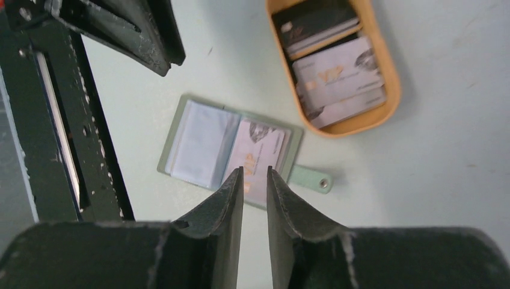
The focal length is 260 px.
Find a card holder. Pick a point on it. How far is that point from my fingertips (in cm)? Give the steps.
Where the fingertips would meet: at (254, 174), depth ≈ 14.9 cm
Card holder: at (222, 138), depth ≈ 31.2 cm
Ahead = object depth - fingertip depth = 31.2 - 14.9 = 16.3 cm
Right of the fingertips ≈ -4.0 cm
Down from the fingertips ≈ -2.4 cm
Straight-line distance = √(ahead² + right² + down²) = √(16.3² + (-4.0)² + (-2.4)²) = 17.0 cm
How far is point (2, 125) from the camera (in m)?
0.37
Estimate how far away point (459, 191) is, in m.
0.28
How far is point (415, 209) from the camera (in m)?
0.28
